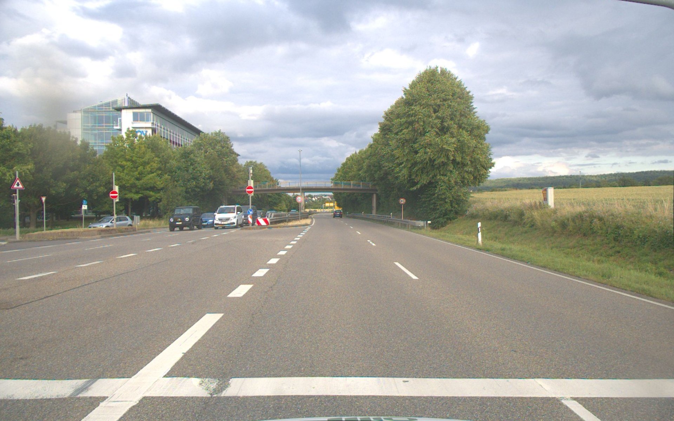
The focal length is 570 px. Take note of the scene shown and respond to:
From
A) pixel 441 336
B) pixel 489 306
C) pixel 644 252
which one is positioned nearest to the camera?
pixel 441 336

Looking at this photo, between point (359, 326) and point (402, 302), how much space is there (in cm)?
205

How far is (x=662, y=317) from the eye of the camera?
8269mm

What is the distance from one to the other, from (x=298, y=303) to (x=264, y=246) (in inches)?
565

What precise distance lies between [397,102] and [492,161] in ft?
41.4

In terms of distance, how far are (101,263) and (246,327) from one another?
424 inches

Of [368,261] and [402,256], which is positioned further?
[402,256]

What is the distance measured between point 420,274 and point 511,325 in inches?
232

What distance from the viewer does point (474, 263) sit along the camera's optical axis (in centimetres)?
1658

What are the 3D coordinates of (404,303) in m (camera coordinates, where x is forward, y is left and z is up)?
(9.32, -1.03, -1.51)

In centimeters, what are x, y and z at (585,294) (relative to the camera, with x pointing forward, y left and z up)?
(1045, -448, -154)

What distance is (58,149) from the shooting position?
55.5 metres

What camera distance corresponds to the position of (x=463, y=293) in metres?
10.5

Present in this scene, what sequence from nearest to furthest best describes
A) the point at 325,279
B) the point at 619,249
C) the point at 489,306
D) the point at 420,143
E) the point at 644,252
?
the point at 489,306, the point at 325,279, the point at 644,252, the point at 619,249, the point at 420,143

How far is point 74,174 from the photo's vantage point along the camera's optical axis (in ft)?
183

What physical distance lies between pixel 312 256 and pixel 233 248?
17.3 feet

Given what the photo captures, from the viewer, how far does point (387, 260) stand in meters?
17.3

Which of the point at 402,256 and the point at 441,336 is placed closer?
the point at 441,336

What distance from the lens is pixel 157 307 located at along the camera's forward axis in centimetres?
890

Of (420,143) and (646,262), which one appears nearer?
(646,262)

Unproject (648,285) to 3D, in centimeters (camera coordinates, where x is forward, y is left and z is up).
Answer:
(1100, -593, -146)

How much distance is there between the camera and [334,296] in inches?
387

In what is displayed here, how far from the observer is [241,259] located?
57.4 feet
